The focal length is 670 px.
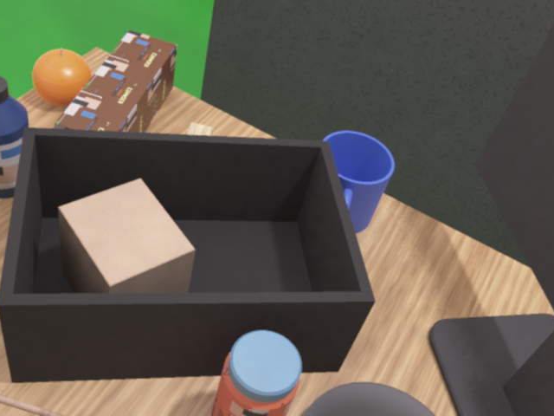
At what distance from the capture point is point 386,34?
109.3 cm

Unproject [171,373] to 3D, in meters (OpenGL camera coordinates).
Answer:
(-0.096, -0.150, -0.603)

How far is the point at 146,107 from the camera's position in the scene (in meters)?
0.796

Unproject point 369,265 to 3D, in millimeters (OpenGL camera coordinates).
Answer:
(103, -64, -749)

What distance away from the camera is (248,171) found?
2.279 ft

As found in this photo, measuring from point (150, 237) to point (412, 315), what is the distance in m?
0.300

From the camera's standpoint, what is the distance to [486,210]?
1204 mm

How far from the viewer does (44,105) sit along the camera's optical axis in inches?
32.42

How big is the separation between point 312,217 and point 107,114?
0.252 meters

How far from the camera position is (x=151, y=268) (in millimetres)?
564

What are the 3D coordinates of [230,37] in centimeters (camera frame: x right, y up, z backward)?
(-8.7, 31.9, -124.7)

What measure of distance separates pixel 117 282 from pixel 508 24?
2.389 feet

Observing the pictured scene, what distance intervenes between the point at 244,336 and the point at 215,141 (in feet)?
0.717

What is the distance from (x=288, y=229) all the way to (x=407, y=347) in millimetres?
184

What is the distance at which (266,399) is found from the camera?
498 mm

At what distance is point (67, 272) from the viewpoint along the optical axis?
0.643 meters

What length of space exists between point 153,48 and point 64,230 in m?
0.322

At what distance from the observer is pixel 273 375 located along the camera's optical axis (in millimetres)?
504
